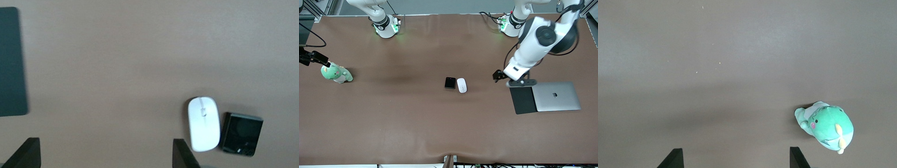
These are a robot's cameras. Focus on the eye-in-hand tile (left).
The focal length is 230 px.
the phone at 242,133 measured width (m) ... 0.079
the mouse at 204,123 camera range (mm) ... 438
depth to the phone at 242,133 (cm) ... 46.1
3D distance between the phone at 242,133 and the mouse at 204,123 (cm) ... 9.5
